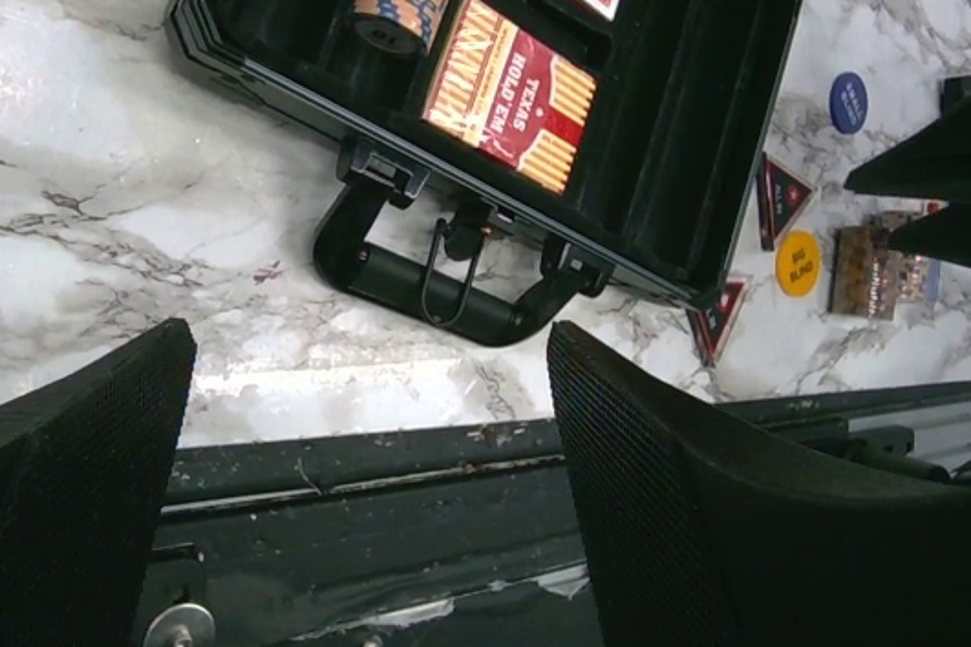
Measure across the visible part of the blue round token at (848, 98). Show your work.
True size ≈ 4.8 cm
Endpoints: (848, 72), (848, 134)
Size in the image = 134 - 72 = 62 px
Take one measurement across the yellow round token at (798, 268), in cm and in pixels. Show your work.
True size ≈ 4.8 cm
Endpoints: (798, 231), (798, 296)
Size in the image = 296 - 231 = 65 px
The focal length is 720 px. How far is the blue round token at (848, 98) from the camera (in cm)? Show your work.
Distance = focal length * true size / size in the image = 720 * 4.8 / 62 = 55.7 cm
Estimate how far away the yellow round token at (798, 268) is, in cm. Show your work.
Distance = focal length * true size / size in the image = 720 * 4.8 / 65 = 53.2 cm
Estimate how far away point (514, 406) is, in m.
0.40
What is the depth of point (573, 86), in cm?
36.7
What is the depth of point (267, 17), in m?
0.30
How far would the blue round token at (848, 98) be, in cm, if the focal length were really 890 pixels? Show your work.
Distance = focal length * true size / size in the image = 890 * 4.8 / 62 = 68.9 cm
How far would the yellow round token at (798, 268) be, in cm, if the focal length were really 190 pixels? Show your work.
Distance = focal length * true size / size in the image = 190 * 4.8 / 65 = 14.0 cm
